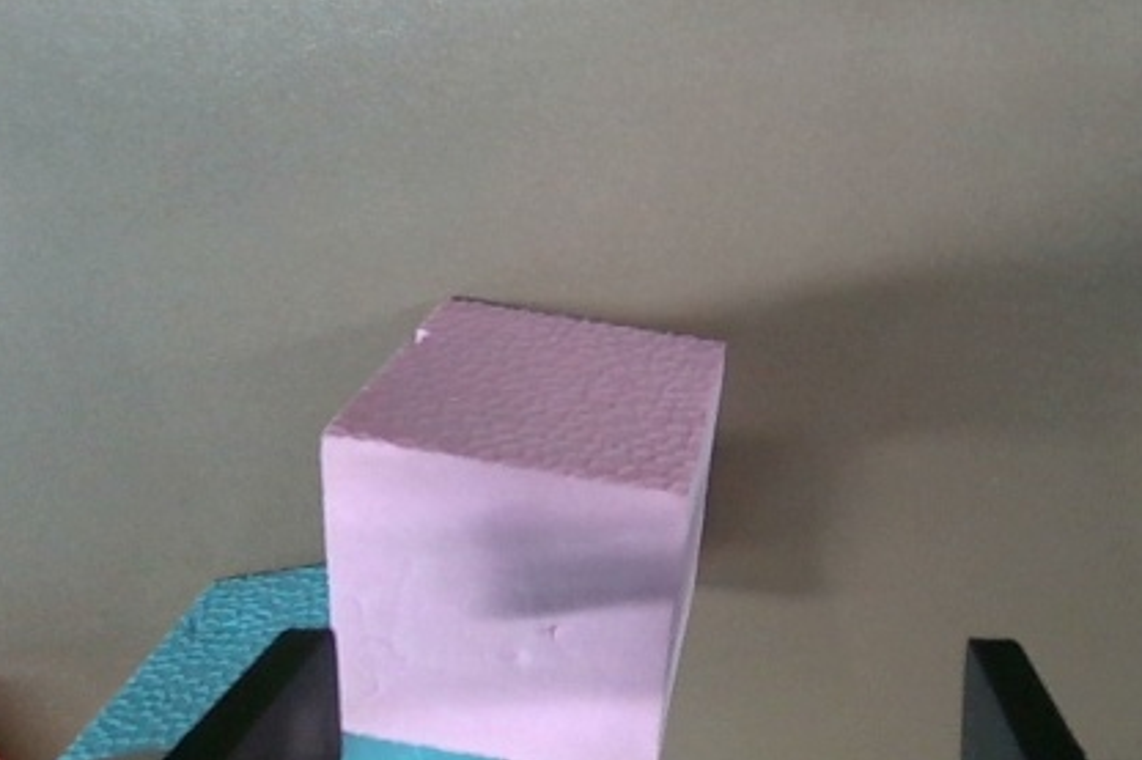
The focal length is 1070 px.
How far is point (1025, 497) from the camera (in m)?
0.230
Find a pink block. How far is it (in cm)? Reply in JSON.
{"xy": [511, 473], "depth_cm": 16.8}
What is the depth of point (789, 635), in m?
0.248
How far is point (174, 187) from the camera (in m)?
0.219
